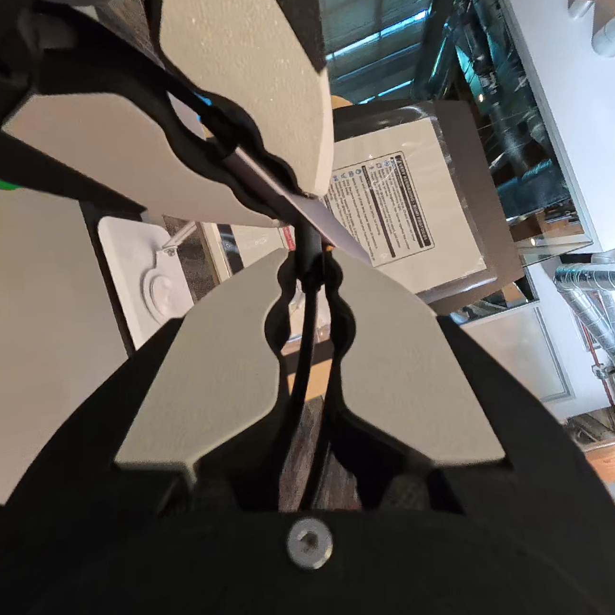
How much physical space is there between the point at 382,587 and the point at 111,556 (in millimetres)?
34

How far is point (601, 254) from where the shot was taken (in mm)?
2959

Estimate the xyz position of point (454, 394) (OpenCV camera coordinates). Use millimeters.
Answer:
(29, 16, 77)

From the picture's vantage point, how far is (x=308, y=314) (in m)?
0.138

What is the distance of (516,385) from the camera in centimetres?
7.8

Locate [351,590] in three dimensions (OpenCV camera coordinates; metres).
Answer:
(0.005, 0.033, 0.049)

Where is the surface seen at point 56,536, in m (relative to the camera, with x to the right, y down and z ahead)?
(-0.035, 0.032, 0.058)

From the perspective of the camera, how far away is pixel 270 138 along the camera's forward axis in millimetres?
107

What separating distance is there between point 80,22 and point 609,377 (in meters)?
4.535

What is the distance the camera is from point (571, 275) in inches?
118.49

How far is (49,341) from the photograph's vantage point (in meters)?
0.354

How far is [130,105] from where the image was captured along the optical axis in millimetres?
85

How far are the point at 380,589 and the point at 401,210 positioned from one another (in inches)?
17.83

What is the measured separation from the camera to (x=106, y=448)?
6.9 cm

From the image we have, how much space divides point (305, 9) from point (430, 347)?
8.1cm

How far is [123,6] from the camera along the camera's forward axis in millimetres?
2966

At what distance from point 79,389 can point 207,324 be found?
0.341 metres
